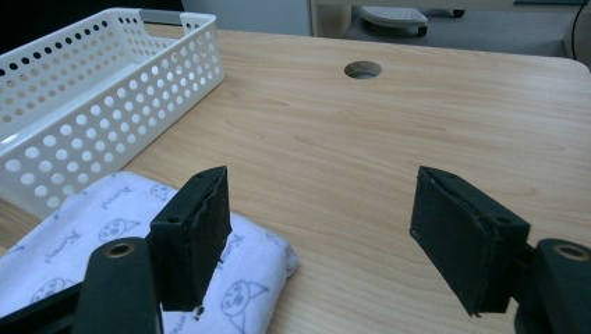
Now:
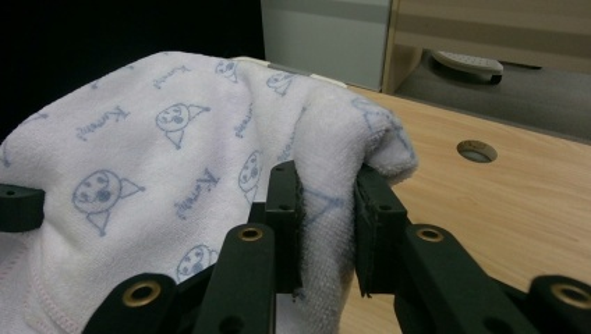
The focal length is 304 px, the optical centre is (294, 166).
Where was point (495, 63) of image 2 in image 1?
[418, 14]
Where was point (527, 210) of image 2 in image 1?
[403, 112]
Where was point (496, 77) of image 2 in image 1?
[422, 29]
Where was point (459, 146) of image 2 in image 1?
[347, 69]
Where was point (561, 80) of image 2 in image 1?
[479, 25]
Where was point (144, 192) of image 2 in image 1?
out of view
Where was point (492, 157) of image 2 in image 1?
[377, 73]
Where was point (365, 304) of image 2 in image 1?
hidden
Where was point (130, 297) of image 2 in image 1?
on the gripper
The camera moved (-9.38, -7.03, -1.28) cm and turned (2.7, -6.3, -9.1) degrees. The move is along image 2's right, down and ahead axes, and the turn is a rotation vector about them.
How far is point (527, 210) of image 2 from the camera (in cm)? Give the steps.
Match in image 1: (403, 112)
Lens distortion: small
Without the rotation = (403, 112) rotated by (-2.7, 6.3, 9.1) degrees = (448, 146)
Parallax in x = 448 - 527 = -79 px
Pixels from centre = 448 - 294 = 154 px
Depth = (focal length × move right - pixels from centre × move ahead) / parallax = (304 × (-9.38) - 154 × (-1.28)) / (-79) = (-2851.52 - (-197.12)) / (-79) = -2654.4 / (-79) = 33.6 cm
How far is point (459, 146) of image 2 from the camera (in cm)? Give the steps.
Match in image 1: (347, 69)
Lens distortion: small
Without the rotation = (347, 69) rotated by (-2.7, 6.3, 9.1) degrees = (395, 94)
Parallax in x = 395 - 459 = -64 px
Pixels from centre = 395 - 294 = 101 px
Depth = (focal length × move right - pixels from centre × move ahead) / parallax = (304 × (-9.38) - 101 × (-1.28)) / (-64) = (-2851.52 - (-129.28)) / (-64) = -2722.24 / (-64) = 42.5 cm
